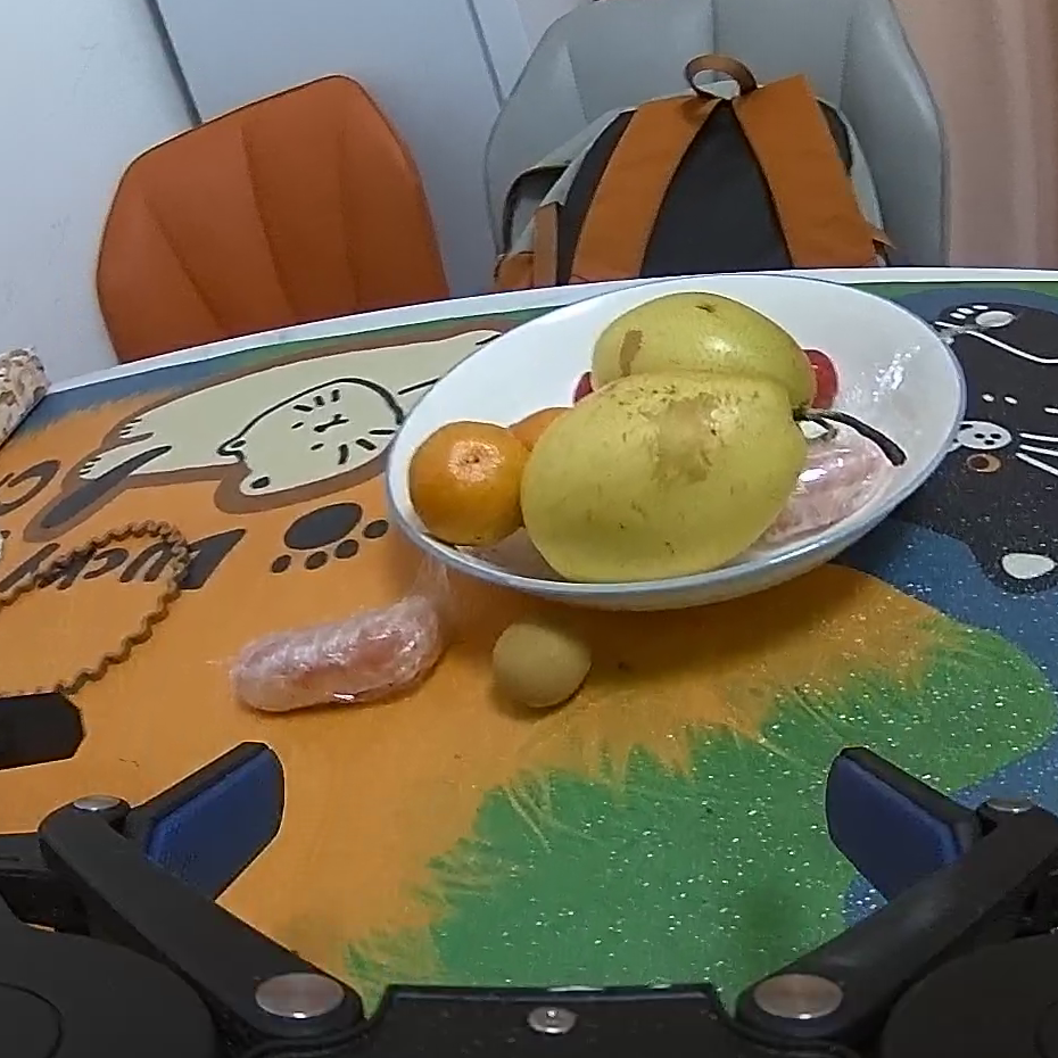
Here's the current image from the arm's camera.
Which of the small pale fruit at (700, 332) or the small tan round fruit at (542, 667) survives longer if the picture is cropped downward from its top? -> the small tan round fruit
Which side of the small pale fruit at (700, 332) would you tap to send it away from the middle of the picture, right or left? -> left
